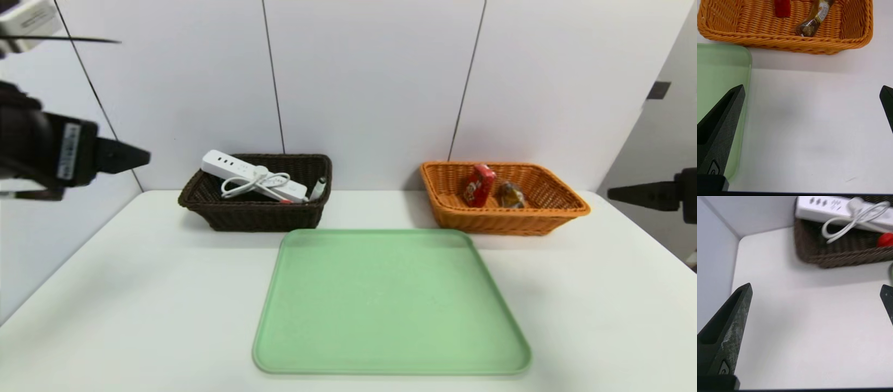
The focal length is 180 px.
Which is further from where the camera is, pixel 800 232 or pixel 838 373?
pixel 800 232

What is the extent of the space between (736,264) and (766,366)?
0.319m

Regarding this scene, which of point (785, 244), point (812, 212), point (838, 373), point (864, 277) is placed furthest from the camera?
point (785, 244)

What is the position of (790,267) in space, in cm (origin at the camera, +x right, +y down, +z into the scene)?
(-1.1, -7.3, 48.6)

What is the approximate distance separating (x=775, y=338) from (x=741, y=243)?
33.5 centimetres

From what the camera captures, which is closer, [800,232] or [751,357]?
[800,232]

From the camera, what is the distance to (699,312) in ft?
1.317

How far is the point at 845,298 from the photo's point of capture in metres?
0.406

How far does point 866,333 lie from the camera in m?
0.365

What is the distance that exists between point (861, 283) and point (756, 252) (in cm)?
32.7

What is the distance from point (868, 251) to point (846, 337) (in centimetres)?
18.4

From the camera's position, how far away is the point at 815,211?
37.4 centimetres

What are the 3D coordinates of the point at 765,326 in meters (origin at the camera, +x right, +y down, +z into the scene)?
(-0.073, 0.081, 0.444)

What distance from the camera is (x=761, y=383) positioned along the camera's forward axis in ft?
1.295

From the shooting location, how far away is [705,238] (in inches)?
17.37

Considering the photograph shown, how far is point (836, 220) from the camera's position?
0.380m

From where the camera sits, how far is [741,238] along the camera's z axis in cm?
58.5

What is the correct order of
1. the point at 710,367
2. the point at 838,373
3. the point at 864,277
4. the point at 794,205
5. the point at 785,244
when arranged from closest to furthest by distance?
the point at 710,367 < the point at 838,373 < the point at 864,277 < the point at 794,205 < the point at 785,244

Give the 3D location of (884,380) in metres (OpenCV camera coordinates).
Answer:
(0.171, 0.167, 0.324)

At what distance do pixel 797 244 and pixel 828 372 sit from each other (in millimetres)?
277

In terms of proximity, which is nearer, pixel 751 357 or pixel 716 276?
pixel 751 357

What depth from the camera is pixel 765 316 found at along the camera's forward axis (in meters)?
0.454

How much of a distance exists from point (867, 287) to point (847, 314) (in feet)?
0.263
